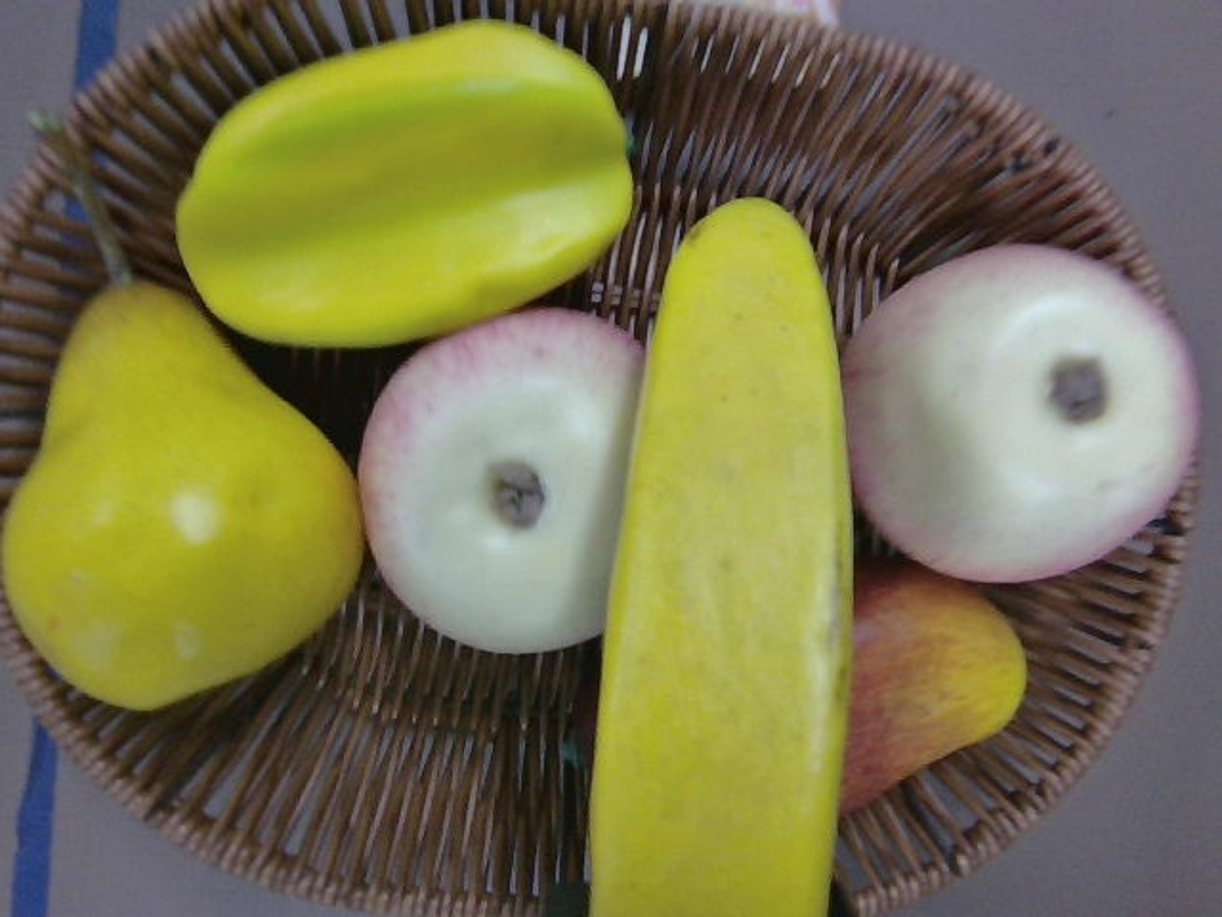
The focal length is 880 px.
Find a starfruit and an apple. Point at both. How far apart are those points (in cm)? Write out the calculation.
Starfruit: at (405, 190), depth ≈ 18.0 cm
Apple: at (499, 434), depth ≈ 18.0 cm
Difference in the image plane ≈ 5.3 cm
Depth difference = 18.0 − 18.0 = 0.0 cm
Straight-line distance = √(difference in the image plane² + depth difference²) = √(5.3² + 0.0²) = 5.3 cm
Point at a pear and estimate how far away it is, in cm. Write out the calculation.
Location: (184, 535)
Opposite edges: (48, 410), (288, 651)
Size in pixels = √((288 − 48)² + (651 − 410)²) = 340 px
Actual size ≈ 7.1 cm
Depth = focal length × actual size / size in pixels = 880 × 7.1 / 340 = 18.4 cm
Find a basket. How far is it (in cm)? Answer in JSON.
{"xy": [388, 772], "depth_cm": 23.9}
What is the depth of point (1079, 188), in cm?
22.7
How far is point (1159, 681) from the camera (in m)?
0.289
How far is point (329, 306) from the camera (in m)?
0.184
